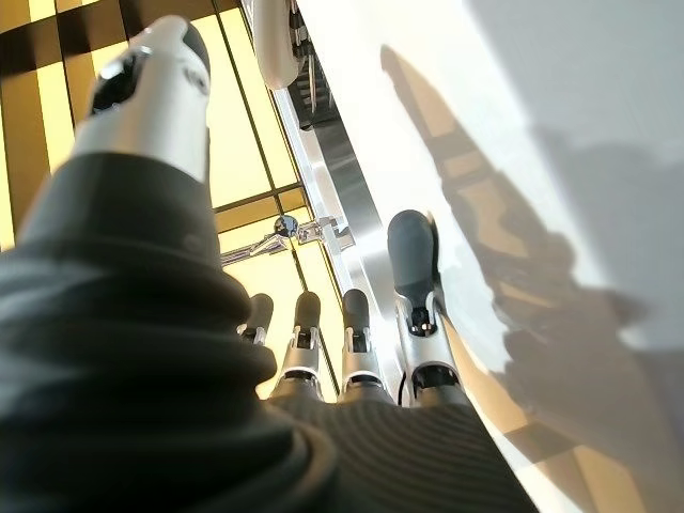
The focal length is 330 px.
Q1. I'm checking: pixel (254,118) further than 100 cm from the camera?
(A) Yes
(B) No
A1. (B)

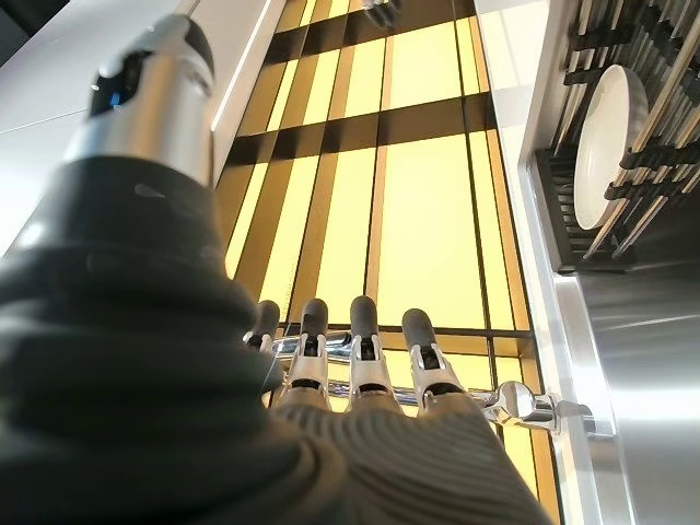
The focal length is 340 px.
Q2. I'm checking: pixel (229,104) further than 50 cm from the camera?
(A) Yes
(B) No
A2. (A)

